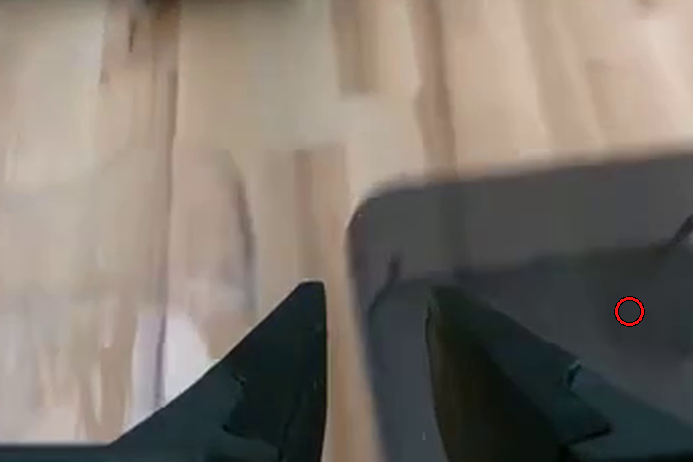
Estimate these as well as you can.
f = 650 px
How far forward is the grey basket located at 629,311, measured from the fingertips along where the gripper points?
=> 6.7 inches
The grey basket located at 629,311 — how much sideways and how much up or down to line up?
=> Right 5.2 inches / down 4.0 inches
